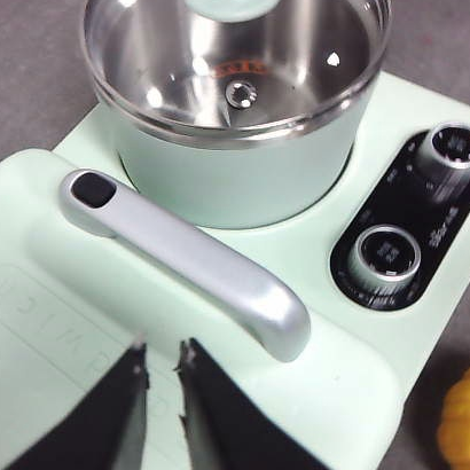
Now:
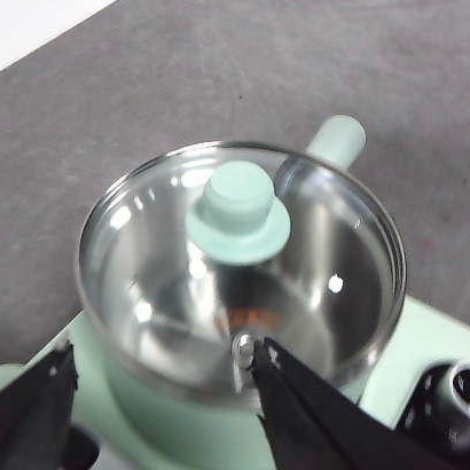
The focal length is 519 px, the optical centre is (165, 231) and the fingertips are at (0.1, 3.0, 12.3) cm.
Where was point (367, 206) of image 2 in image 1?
out of view
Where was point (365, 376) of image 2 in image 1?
[342, 125]
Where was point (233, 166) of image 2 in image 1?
out of view
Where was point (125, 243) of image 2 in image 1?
[130, 26]
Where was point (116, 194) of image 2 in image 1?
out of view
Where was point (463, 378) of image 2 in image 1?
[442, 135]
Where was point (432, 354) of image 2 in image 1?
[418, 125]
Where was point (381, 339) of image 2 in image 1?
[359, 84]
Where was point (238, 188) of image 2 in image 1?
out of view
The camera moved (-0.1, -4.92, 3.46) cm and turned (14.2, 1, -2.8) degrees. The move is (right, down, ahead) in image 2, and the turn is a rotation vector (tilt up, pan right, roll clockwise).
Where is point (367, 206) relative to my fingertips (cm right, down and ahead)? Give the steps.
Same point in image 1: out of view, so can't triangulate
Estimated depth ≈ 26.6 cm
Right of the camera = (x - centre x) · depth / focal length = (367 - 165) · 26.6 / 519 = 10.4 cm
Down from the camera = (y - centre y) · depth / focal length = (206 - 231) · 26.6 / 519 = -1.3 cm
Offset = (right, down, depth) - fingertips = (10.4, -1.3, 26.6) - (0.1, 3.0, 12.3) = (10.3, -4.3, 14.3) cm
Would closing now pinch that exact spot? no
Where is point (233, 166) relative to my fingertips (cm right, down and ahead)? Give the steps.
Same point in image 1: out of view, so can't triangulate
Estimated depth ≈ 23.6 cm
Right of the camera = (x - centre x) · depth / focal length = (233 - 165) · 23.6 / 519 = 3.1 cm
Down from the camera = (y - centre y) · depth / focal length = (166 - 231) · 23.6 / 519 = -3.0 cm
Offset = (right, down, depth) - fingertips = (3.1, -3.0, 23.6) - (0.1, 3.0, 12.3) = (3.0, -6.0, 11.3) cm
Would closing now pinch that exact spot? no
